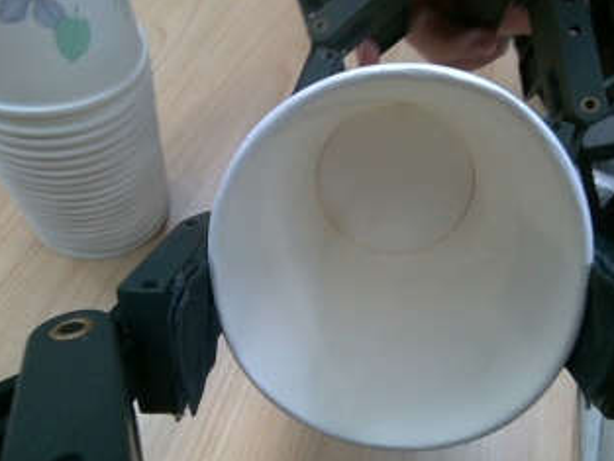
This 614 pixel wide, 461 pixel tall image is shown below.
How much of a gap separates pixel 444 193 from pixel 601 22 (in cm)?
7.3

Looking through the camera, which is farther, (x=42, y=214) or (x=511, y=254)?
(x=42, y=214)

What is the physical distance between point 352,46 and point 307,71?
19 millimetres

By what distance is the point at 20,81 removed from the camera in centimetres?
13.8

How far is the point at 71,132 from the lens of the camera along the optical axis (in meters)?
0.155

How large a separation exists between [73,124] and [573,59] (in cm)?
16.5

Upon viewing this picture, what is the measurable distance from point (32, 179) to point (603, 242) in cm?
19.4

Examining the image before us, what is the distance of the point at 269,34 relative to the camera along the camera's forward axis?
0.358 meters

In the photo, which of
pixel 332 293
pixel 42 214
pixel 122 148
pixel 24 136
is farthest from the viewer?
pixel 42 214

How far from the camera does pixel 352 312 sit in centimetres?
11.2

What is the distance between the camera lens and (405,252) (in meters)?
0.145

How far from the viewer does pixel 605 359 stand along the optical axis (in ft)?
0.233

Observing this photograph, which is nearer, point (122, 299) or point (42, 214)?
point (122, 299)

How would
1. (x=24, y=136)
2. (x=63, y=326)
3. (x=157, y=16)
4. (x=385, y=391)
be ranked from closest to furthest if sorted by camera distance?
(x=63, y=326), (x=385, y=391), (x=24, y=136), (x=157, y=16)

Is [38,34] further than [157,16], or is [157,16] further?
[157,16]

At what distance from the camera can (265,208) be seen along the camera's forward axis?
0.097m

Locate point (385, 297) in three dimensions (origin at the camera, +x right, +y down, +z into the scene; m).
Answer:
(0.022, 0.019, 0.119)

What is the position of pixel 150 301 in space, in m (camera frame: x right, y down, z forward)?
(-0.025, 0.011, 0.070)

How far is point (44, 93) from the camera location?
143mm

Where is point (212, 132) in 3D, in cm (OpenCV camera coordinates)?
(-6.3, -6.6, 29.0)

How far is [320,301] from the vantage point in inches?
4.37

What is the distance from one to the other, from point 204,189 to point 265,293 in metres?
0.181

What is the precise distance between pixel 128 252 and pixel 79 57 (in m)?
0.117
